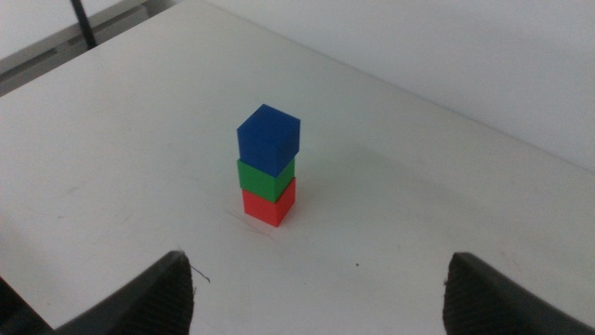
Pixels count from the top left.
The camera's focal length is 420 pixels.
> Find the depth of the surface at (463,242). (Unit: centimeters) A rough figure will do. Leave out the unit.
54
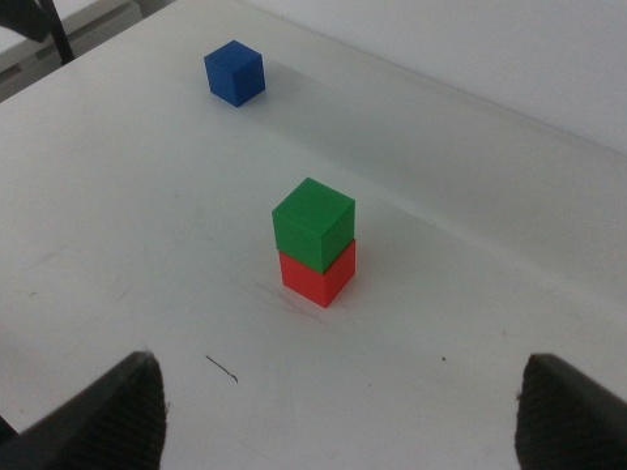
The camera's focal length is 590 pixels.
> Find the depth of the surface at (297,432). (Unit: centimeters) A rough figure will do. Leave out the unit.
47
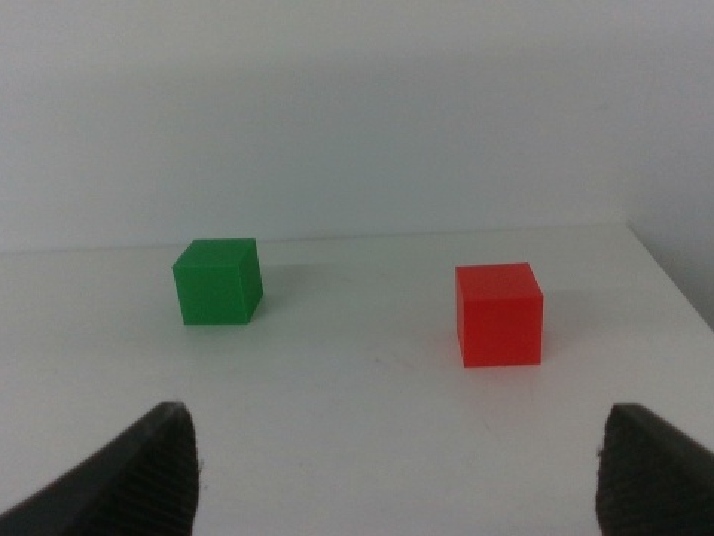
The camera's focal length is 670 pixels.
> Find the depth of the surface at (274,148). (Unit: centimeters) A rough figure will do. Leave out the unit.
63
